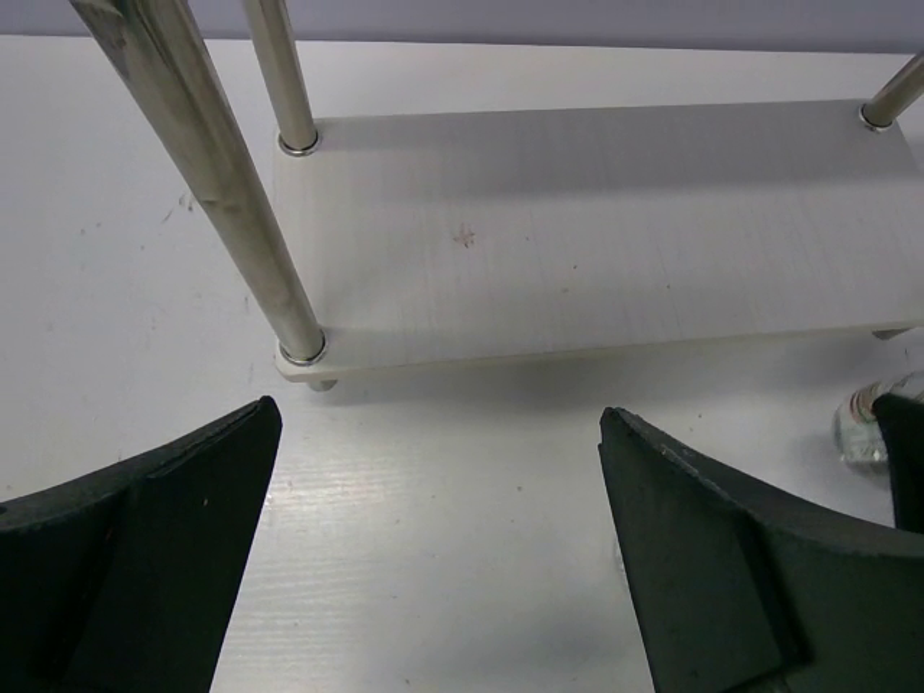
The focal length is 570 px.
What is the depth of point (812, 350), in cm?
45.4
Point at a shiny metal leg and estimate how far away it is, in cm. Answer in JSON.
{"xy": [296, 116], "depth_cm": 37.6}
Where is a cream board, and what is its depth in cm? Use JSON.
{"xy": [527, 234], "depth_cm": 39.6}
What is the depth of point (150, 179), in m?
0.46
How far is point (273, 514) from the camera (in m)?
0.38
